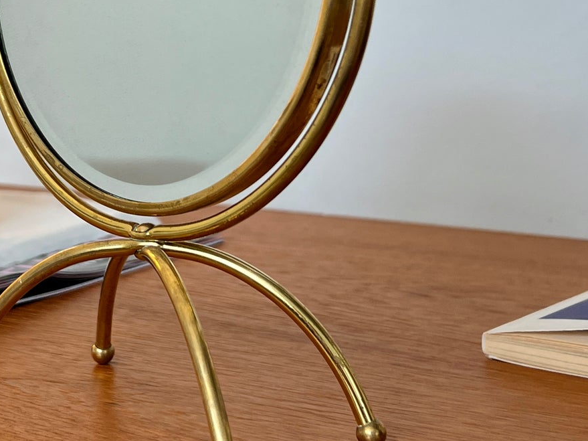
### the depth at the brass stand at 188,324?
523 millimeters.

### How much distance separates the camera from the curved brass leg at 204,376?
509 millimeters.

